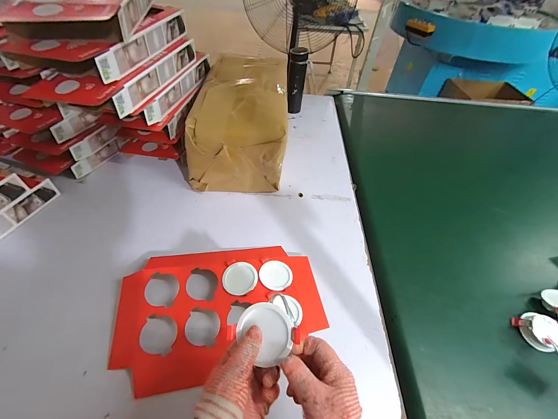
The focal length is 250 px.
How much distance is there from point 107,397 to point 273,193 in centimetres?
61.0

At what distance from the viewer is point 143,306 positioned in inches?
19.05

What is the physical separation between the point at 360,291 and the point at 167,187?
0.593m

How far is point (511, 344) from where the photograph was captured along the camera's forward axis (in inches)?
20.32

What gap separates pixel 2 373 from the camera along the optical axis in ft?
1.433

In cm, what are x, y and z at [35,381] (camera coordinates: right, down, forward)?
(-45.5, 32.1, 46.8)

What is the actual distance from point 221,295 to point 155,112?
465 millimetres

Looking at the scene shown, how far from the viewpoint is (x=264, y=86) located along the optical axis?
732mm

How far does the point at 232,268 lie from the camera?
53.5 cm

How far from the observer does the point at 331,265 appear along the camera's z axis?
60.1 cm

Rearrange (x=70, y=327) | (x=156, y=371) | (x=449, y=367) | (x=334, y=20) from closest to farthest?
(x=156, y=371)
(x=449, y=367)
(x=70, y=327)
(x=334, y=20)

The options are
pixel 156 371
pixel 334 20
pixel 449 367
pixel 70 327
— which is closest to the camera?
pixel 156 371

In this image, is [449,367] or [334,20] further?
[334,20]

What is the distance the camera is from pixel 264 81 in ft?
2.471

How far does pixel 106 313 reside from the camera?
57.8cm

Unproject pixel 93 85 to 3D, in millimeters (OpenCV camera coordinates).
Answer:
(-377, -252, 510)

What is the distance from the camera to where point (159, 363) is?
43.5cm

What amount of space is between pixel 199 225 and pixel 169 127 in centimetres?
27.3

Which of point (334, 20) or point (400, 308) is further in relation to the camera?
point (334, 20)

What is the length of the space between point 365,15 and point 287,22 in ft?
2.995

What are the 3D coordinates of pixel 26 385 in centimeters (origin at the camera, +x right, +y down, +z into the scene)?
(-46.0, 32.0, 45.6)

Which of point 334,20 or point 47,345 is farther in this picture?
point 334,20

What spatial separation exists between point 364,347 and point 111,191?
2.417 ft
